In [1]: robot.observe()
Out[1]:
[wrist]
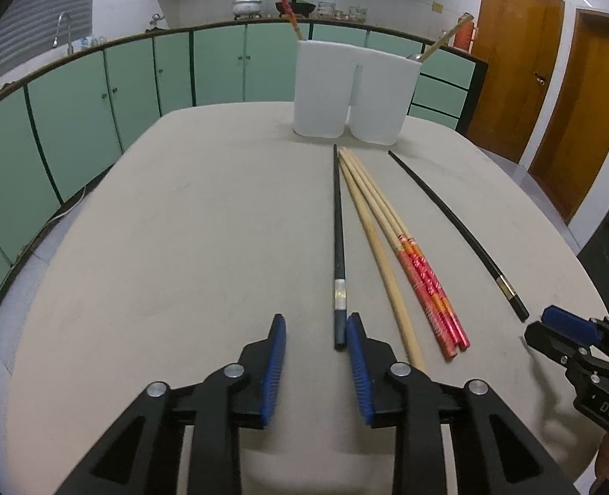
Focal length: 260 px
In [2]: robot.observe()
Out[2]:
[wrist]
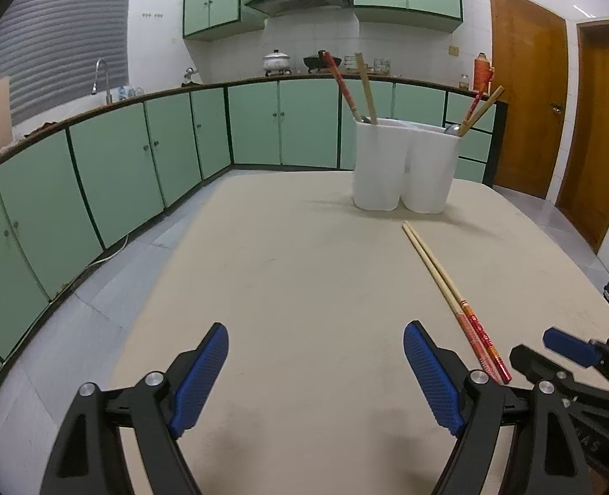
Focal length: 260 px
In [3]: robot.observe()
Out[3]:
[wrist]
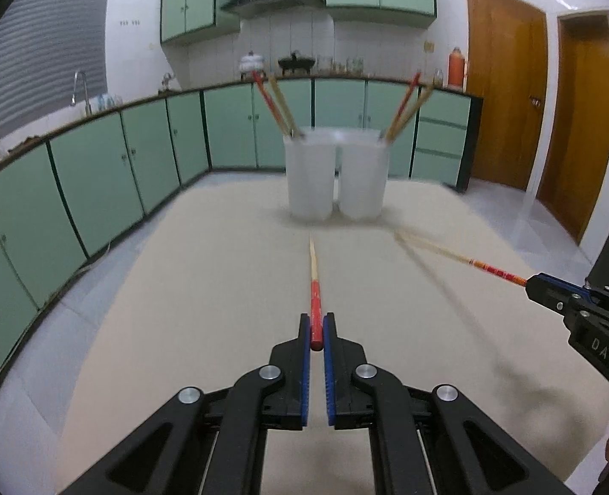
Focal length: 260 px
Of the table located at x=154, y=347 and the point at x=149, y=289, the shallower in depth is the table located at x=154, y=347.
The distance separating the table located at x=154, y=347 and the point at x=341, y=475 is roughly 198 mm.
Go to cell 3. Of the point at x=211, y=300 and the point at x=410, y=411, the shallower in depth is the point at x=410, y=411.
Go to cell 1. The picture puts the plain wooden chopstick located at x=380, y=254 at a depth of 173 mm.
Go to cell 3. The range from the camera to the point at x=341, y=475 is 123 mm.
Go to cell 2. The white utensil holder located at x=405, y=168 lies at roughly 326 mm from the camera.
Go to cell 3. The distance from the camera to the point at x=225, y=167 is 2178 mm.
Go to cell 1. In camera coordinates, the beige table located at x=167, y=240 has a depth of 174 mm.
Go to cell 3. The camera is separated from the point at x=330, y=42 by 1772 mm.
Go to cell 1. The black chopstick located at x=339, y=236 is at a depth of 184 mm.
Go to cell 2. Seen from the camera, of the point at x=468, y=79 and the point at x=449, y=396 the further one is the point at x=468, y=79.
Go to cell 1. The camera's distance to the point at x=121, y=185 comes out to 222 mm.
